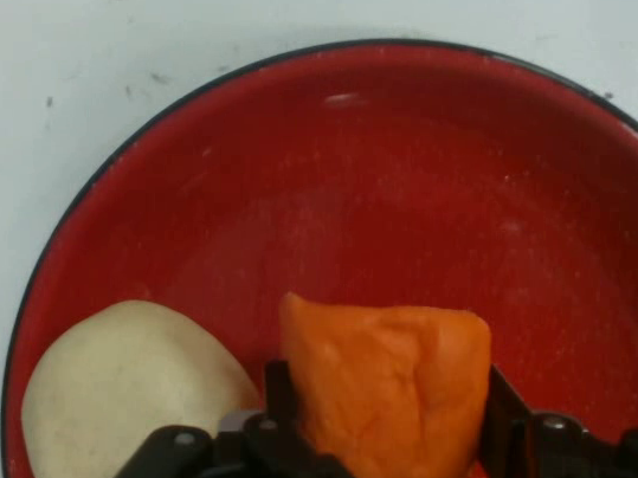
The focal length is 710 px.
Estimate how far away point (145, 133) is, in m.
0.241
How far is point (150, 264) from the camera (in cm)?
26.2
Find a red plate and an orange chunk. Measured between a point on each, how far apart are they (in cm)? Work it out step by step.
Red plate: at (413, 175), depth: about 25.8 cm
Orange chunk: at (390, 381), depth: about 15.5 cm
Gap in the image plane: about 6.4 cm
Depth gap = 25.8 - 15.5 = 10.3 cm
Total distance = sqrt(gap in the image plane^2 + depth gap^2) = sqrt(6.4^2 + 10.3^2) = 12.1 cm
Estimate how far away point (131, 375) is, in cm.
20.5
